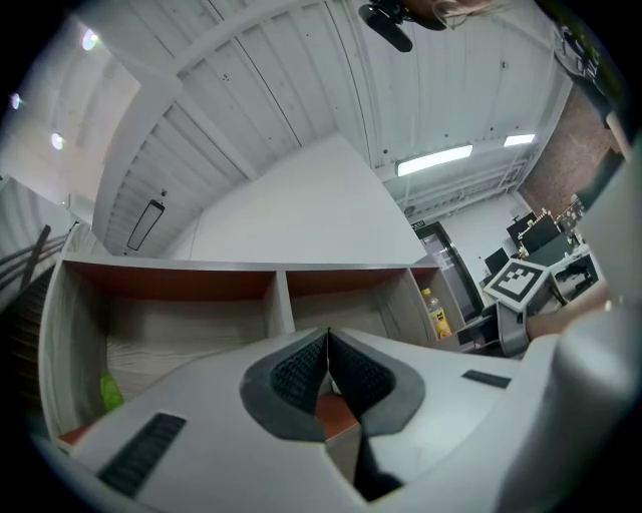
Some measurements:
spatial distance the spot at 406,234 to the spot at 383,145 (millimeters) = 1548
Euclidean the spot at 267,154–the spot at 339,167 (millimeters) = 887
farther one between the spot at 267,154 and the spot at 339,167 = spot at 267,154
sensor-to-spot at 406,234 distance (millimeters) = 677
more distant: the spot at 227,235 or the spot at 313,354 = spot at 227,235
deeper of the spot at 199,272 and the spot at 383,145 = spot at 383,145
